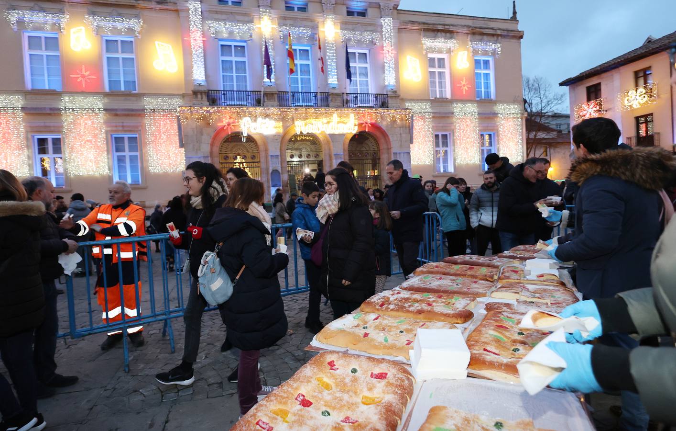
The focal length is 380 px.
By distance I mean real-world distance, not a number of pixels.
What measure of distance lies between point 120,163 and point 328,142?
10.0 meters

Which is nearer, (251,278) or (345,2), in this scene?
(251,278)

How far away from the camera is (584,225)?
8.11 ft

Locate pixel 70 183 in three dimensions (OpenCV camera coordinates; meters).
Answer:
(-11.77, -1.42, 16.95)

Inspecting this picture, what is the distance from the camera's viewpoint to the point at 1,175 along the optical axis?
3033 millimetres

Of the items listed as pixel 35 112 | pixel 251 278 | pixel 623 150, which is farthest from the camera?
pixel 35 112

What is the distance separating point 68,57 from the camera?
55.2ft

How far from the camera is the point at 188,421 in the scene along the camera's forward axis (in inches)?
124

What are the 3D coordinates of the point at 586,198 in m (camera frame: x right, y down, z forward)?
(1.62, -0.11, 2.52)

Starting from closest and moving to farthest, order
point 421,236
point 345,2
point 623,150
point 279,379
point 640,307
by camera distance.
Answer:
point 640,307
point 623,150
point 279,379
point 421,236
point 345,2

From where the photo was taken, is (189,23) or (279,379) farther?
(189,23)

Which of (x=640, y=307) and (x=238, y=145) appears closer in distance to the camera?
(x=640, y=307)

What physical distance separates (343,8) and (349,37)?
62.9 inches

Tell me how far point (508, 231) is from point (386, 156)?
53.5 feet

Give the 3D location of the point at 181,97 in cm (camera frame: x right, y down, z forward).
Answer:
(-742, -558, 1828)

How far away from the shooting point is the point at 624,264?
2.50 m

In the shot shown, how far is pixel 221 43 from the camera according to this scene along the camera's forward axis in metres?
19.0

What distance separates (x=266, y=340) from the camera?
3027 mm

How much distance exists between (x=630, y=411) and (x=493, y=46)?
2441cm

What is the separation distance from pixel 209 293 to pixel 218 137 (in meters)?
17.3

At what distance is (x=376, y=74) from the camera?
21.2 m

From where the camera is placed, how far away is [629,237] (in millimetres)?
2480

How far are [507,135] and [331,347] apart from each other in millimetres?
24055
